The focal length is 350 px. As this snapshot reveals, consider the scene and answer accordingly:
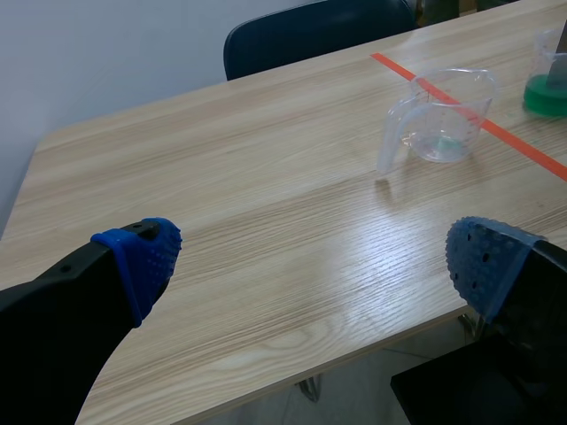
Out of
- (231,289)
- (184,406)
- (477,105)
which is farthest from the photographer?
(477,105)

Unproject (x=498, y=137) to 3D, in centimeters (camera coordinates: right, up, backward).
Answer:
(27.5, 10.6, -44.7)

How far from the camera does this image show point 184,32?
0.79m

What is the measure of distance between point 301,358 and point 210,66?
756 mm

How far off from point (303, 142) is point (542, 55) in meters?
0.32

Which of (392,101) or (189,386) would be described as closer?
(189,386)

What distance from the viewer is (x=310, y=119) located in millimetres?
547

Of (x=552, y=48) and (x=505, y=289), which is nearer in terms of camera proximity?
(x=505, y=289)

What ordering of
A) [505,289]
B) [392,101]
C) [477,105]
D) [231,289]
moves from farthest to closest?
[392,101] → [477,105] → [231,289] → [505,289]

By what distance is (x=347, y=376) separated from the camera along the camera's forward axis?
3.221ft

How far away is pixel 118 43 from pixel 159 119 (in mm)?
251

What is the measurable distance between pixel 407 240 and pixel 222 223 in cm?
20.6

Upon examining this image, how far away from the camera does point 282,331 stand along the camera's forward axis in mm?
303

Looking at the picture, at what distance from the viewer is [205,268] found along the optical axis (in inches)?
14.33

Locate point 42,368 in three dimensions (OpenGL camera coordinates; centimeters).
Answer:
(-4.7, -2.9, -6.7)

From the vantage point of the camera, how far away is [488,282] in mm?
92

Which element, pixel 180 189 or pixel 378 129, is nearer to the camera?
pixel 180 189

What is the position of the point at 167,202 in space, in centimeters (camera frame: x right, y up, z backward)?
(-15.3, 2.2, -44.9)

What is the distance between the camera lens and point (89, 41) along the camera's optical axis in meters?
0.68

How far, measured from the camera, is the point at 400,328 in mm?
290

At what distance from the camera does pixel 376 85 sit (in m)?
0.59

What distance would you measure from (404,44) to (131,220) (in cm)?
61.8

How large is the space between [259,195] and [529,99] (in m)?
0.39
